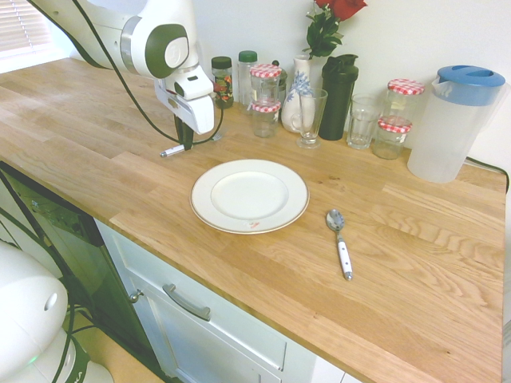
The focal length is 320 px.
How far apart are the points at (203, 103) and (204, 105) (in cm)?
0.5
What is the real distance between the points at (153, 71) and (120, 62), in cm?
5.9
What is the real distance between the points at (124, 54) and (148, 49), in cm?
4.6
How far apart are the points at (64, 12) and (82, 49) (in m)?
0.076
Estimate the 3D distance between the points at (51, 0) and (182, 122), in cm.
32.3
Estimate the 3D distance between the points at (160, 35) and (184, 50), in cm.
5.8
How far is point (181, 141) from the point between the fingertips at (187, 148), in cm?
2.4
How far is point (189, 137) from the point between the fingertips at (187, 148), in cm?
4.2
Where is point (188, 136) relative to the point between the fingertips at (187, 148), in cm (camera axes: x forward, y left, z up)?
-4.0, -1.2, 2.3
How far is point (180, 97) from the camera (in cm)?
62.4
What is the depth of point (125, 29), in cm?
48.7
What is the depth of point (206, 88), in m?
0.609
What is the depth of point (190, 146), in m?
0.769
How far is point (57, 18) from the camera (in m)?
0.453
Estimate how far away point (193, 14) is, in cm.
56.2
